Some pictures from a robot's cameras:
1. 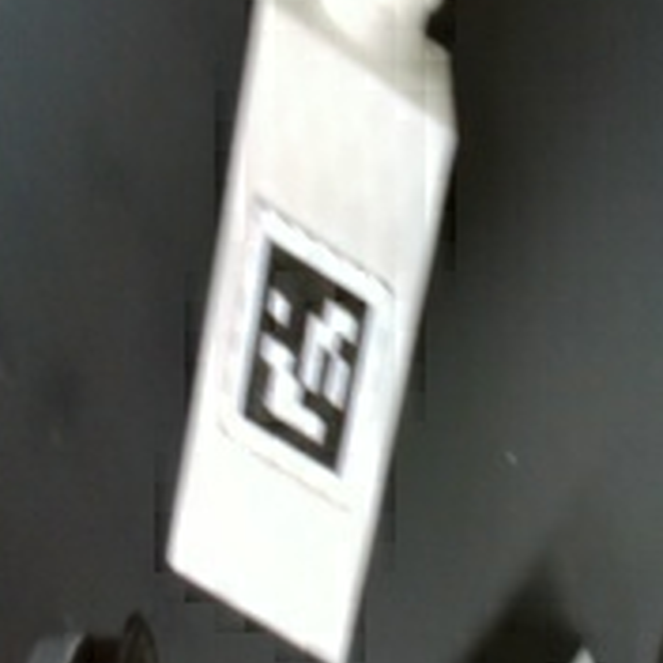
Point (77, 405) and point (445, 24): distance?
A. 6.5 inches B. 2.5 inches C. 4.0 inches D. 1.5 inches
C. 4.0 inches
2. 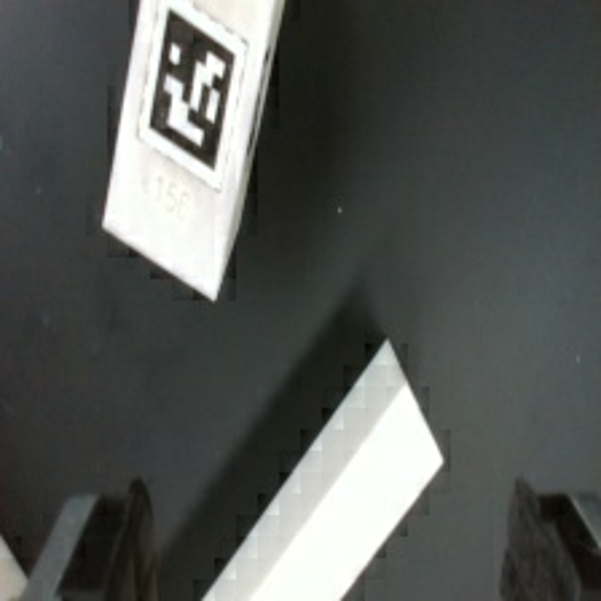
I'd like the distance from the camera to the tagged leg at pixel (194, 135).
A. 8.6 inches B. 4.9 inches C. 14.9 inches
B. 4.9 inches
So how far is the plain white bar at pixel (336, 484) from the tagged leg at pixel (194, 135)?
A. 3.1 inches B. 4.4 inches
A. 3.1 inches
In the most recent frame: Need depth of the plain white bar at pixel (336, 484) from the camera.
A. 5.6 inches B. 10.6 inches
A. 5.6 inches
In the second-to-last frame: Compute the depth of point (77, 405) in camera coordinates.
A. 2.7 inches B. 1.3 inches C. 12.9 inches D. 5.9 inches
D. 5.9 inches
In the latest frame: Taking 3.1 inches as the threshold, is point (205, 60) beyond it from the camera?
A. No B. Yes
B. Yes
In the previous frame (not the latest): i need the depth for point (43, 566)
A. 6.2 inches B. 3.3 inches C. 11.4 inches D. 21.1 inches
A. 6.2 inches
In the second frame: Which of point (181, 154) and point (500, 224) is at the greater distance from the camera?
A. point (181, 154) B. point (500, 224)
B. point (500, 224)
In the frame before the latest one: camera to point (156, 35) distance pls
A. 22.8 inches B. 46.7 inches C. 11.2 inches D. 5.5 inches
D. 5.5 inches
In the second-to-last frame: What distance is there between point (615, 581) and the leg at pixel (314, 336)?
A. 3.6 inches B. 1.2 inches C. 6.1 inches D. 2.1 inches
A. 3.6 inches
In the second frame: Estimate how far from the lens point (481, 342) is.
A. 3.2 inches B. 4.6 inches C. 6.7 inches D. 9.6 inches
C. 6.7 inches
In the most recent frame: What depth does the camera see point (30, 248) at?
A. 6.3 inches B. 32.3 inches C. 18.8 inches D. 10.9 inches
A. 6.3 inches
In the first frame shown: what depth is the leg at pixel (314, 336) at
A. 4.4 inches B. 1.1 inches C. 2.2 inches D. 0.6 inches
A. 4.4 inches
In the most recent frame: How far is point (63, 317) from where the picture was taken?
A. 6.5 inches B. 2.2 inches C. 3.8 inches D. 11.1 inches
A. 6.5 inches
